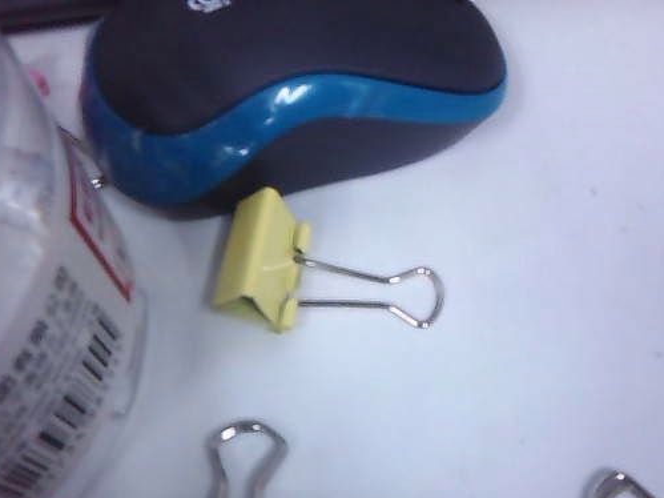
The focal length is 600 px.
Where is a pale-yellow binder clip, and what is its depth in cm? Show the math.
Position in the image: (264, 262)
Opposite edges: (228, 242), (433, 320)
Span in the image = sqrt((433 - 228)^2 + (320 - 242)^2) = 219 px
Actual span ≈ 4.8 cm
Depth = focal length * actual span / span in the image = 600 * 4.8 / 219 = 13.2 cm
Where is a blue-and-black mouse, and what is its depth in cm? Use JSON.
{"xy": [216, 100], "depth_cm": 11.8}
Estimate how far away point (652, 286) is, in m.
0.136
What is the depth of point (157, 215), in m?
0.145
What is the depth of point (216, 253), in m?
0.141
